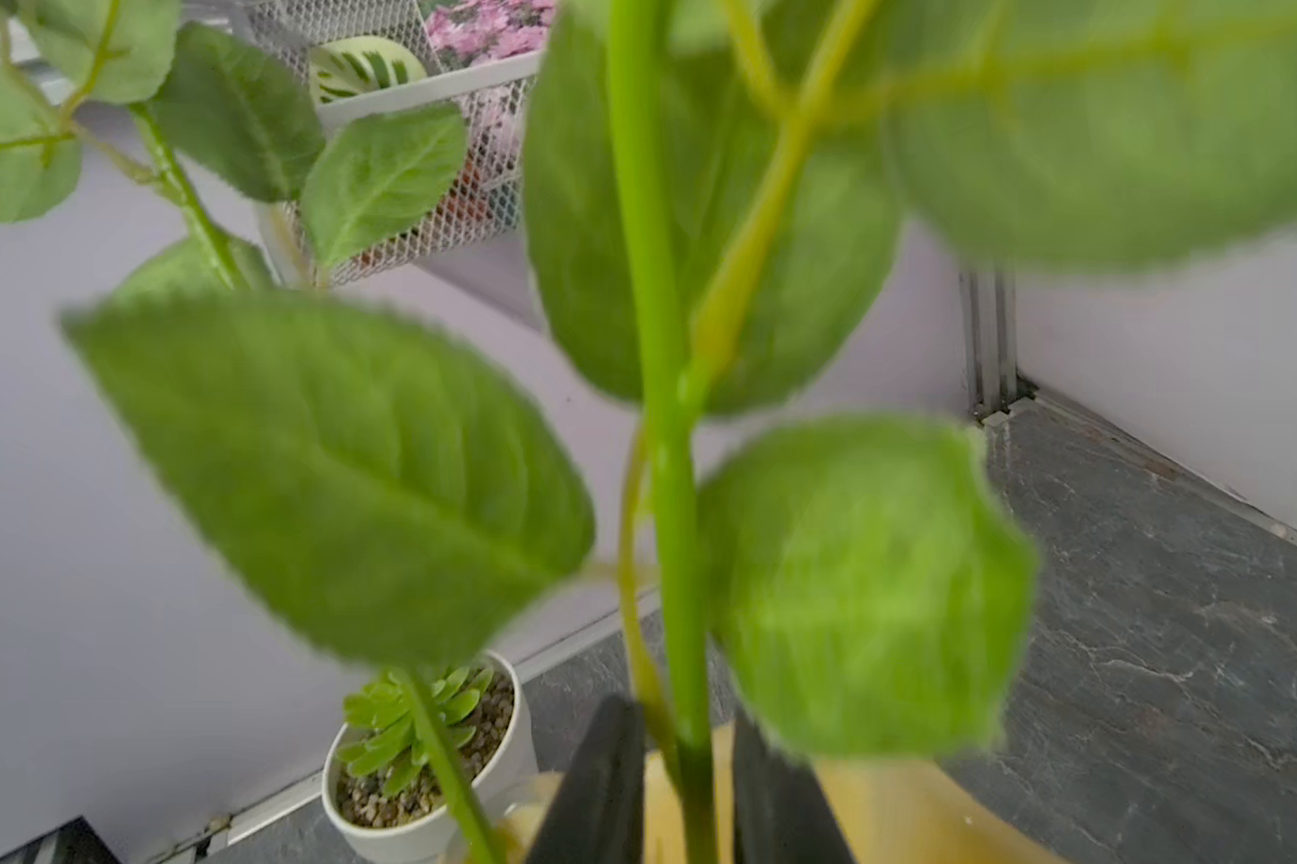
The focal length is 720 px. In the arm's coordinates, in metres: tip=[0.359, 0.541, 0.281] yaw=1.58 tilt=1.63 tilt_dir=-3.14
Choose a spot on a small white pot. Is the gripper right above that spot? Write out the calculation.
Small white pot: pixel (402, 850)
Spot straight below the gripper: (684, 743)
Offset right in the image: about -0.161 m
Offset up in the image: about 0.125 m, after correcting for the viewing angle (in raw pixels, the point is below the landing spot)
Image right, in the arm's axes = (cos(yaw), sin(yaw)) = (cos(1.58), sin(1.58)) = (-0.009, 1.000)
Image up, in the arm's axes = (-sin(yaw), cos(yaw)) = (-1.000, -0.009)
Move = offset right * image right + offset up * image up = -0.161 * (-0.009, 1.000) + 0.125 * (-1.000, -0.009) = (-0.124, -0.162) m
Target = tip + move = (0.359, 0.541) + (-0.124, -0.162) = (0.235, 0.379) m
Length of the move = sqrt((-0.124)^2 + (-0.162)^2) = 0.204 m
Lined up (within 0.02 m)? 0.204 >= 0.02, so no
